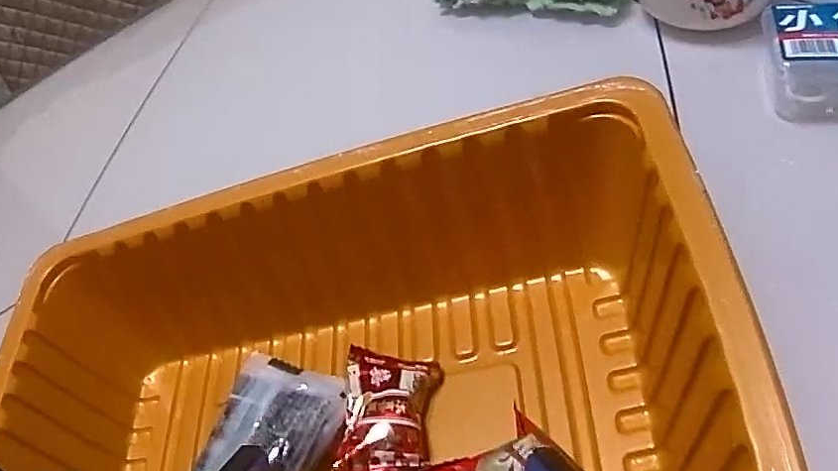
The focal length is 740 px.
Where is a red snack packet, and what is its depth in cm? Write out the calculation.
Position in the image: (385, 433)
Opposite edges: (346, 412), (423, 423)
Size in pixels = sqrt((423 - 346)^2 + (423 - 412)^2) = 78 px
Real size ≈ 2.8 cm
Depth = focal length * real size / size in pixels = 740 * 2.8 / 78 = 26.6 cm
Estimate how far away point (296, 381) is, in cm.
27.6
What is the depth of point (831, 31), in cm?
28.5
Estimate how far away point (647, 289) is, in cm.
24.3
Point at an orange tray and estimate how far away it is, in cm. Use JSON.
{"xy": [544, 246], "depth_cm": 28.5}
